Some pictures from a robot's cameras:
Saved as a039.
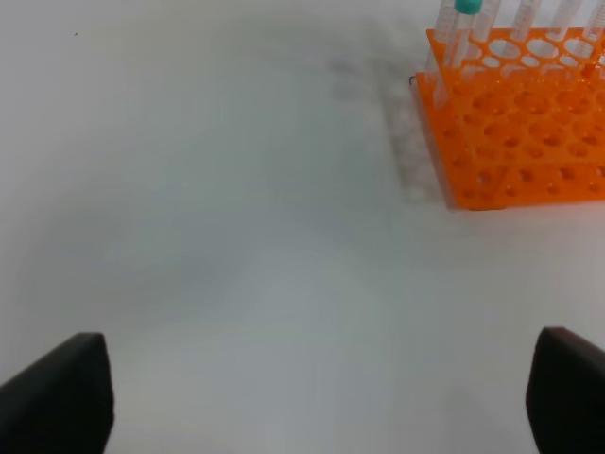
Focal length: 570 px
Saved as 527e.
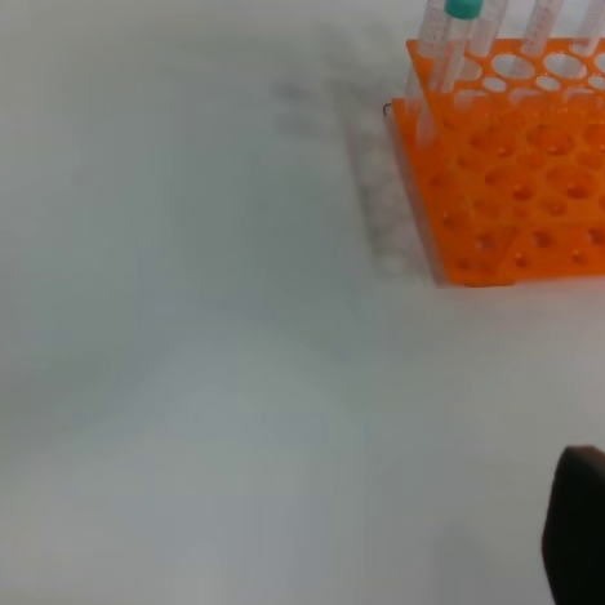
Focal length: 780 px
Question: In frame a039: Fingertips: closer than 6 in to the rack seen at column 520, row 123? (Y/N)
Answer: N

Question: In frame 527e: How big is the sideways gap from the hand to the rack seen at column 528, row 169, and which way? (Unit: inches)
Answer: 5.4 in right, more or less.

